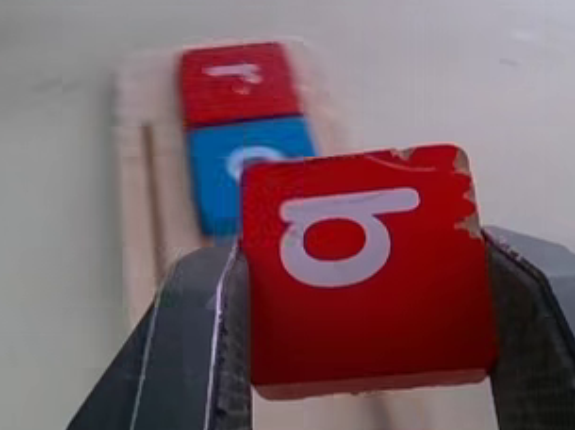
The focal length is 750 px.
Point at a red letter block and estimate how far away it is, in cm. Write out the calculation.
Pixel: (364, 244)
Endpoints: (355, 155), (376, 390)
Apparent span = sqrt((376 - 355)^2 + (390 - 155)^2) = 236 px
Physical span ≈ 3.2 cm
Depth = focal length * physical span / apparent span = 750 * 3.2 / 236 = 10.2 cm
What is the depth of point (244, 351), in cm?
8.6
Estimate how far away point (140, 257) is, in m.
0.18
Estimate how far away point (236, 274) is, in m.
0.09
